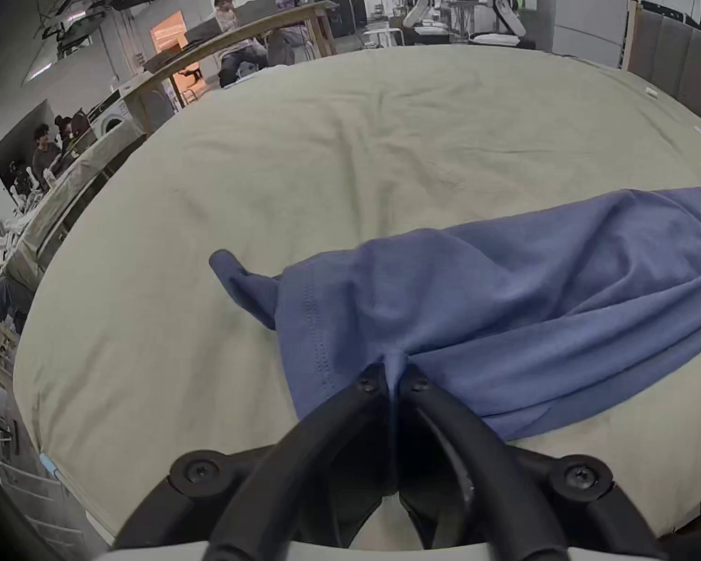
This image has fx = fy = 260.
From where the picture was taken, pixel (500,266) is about 11.7 cm away.
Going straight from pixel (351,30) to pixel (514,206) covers 807.0 cm.
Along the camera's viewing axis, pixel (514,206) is 16.5 cm out.
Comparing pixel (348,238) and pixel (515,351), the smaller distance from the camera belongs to pixel (515,351).
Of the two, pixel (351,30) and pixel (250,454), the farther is pixel (351,30).
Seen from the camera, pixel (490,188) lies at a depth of 18.0 cm.
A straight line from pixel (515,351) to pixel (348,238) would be 12.7 cm long.
